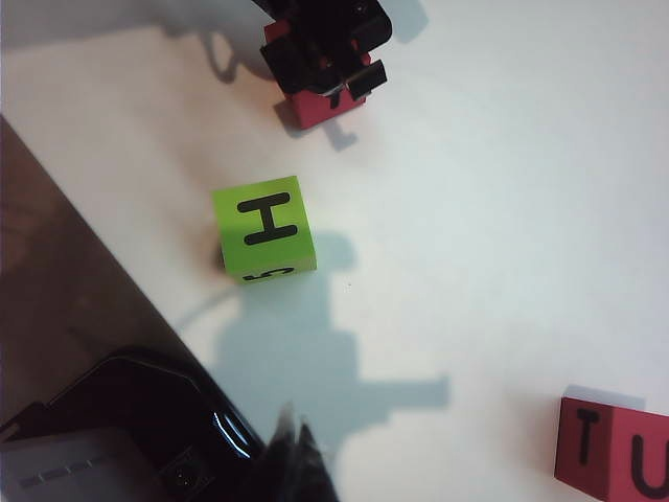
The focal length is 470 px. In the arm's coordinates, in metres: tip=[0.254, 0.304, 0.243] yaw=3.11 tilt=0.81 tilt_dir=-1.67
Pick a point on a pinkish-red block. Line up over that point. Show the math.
Pinkish-red block: at (312, 109)
Spot straight below the gripper: (306, 393)
Offset right in the image ≈ -0.003 m
Offset up in the image ≈ 0.183 m
Image right, in the arm's axes = (cos(yaw), sin(yaw)) = (cos(3.11), sin(3.11)) = (-1.000, 0.032)
Image up, in the arm's axes = (-sin(yaw), cos(yaw)) = (-0.032, -1.000)
Move = offset right × image right + offset up × image up = -0.003 × (-1.000, 0.032) + 0.183 × (-0.032, -1.000) = (-0.003, -0.183) m
Goal = tip + move = (0.254, 0.304) + (-0.003, -0.183) = (0.251, 0.121) m
Distance to move = √((-0.003)² + (-0.183)²) = 0.183 m
Lined up before moving (within 0.02 m)? 0.183 ≥ 0.02, so no
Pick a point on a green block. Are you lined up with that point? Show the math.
Green block: at (263, 225)
Spot straight below the gripper: (306, 393)
Offset right in the image ≈ -0.028 m
Offset up in the image ≈ 0.094 m
Image right, in the arm's axes = (cos(yaw), sin(yaw)) = (cos(3.11), sin(3.11)) = (-1.000, 0.032)
Image up, in the arm's axes = (-sin(yaw), cos(yaw)) = (-0.032, -1.000)
Move = offset right × image right + offset up × image up = -0.028 × (-1.000, 0.032) + 0.094 × (-0.032, -1.000) = (0.025, -0.095) m
Goal = tip + move = (0.254, 0.304) + (0.025, -0.095) = (0.279, 0.209) m
Distance to move = √(0.025² + (-0.095)²) = 0.098 m
Lined up (within 0.02 m)? 0.098 ≥ 0.02, so no
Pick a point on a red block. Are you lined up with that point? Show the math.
Red block: at (612, 447)
Spot straight below the gripper: (306, 393)
Offset right in the image ≈ 0.163 m
Offset up in the image ≈ -0.023 m
Image right, in the arm's axes = (cos(yaw), sin(yaw)) = (cos(3.11), sin(3.11)) = (-1.000, 0.032)
Image up, in the arm's axes = (-sin(yaw), cos(yaw)) = (-0.032, -1.000)
Move = offset right × image right + offset up × image up = 0.163 × (-1.000, 0.032) + (-0.023) × (-0.032, -1.000) = (-0.162, 0.028) m
Goal = tip + move = (0.254, 0.304) + (-0.162, 0.028) = (0.092, 0.332) m
Distance to move = √((-0.162)² + 0.028²) = 0.164 m
Lined up (within 0.02 m)? 0.164 ≥ 0.02, so no
